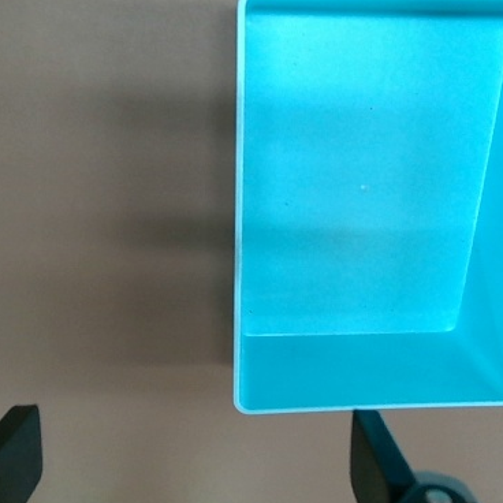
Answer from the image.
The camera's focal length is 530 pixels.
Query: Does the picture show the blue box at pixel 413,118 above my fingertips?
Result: Yes.
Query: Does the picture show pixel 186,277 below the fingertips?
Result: No.
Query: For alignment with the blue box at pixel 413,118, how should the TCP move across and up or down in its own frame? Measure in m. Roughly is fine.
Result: 0.17 metres right / 0.12 metres up.
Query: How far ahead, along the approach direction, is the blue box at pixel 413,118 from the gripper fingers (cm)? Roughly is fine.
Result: About 30 centimetres.
